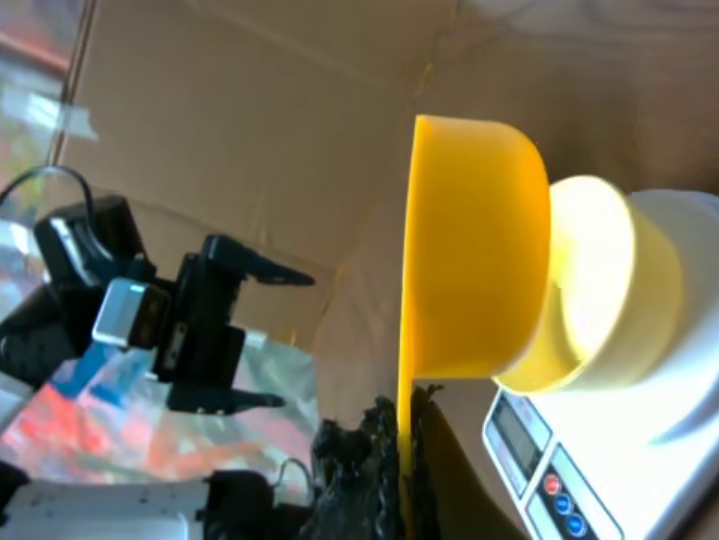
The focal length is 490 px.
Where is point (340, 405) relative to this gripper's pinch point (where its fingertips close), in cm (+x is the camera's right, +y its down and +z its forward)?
(-3.4, 18.2, 68.5)

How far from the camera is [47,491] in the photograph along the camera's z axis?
1.731 feet

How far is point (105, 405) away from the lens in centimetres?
115.1

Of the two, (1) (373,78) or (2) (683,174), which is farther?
(1) (373,78)

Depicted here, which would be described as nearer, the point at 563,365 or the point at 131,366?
the point at 563,365

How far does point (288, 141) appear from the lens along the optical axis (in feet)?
3.236

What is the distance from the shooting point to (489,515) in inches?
2.27

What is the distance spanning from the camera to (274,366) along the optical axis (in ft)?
3.840

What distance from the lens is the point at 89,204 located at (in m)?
0.397

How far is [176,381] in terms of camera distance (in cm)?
36.8

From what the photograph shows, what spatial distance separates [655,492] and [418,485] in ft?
0.694

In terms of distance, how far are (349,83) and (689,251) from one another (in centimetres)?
84.7

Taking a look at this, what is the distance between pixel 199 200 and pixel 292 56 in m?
0.339

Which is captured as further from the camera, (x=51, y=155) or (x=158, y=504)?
(x=51, y=155)

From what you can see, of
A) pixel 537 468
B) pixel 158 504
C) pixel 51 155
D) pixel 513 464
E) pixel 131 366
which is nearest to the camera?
pixel 537 468

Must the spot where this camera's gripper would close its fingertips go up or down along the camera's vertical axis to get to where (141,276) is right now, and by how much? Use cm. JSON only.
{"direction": "up", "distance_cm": 3.0}

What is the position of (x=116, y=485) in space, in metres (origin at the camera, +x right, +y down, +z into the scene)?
(-0.269, 0.238, 0.552)

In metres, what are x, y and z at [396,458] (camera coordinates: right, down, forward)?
(0.006, 0.029, 0.075)

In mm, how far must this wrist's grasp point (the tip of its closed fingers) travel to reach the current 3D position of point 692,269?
192

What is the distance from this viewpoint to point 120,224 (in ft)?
1.311

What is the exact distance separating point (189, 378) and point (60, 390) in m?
0.951

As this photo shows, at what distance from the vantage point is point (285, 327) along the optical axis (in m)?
1.129

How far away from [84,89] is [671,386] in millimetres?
1045

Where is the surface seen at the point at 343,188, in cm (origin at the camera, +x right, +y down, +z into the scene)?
(-3.1, -17.2, 102.6)

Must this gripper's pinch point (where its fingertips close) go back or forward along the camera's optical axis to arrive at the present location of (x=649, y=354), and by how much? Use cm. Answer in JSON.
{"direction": "forward", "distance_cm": 11.7}

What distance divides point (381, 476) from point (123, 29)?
1.049m

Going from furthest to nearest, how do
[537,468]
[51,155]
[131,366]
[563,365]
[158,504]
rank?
[131,366] → [51,155] → [158,504] → [537,468] → [563,365]
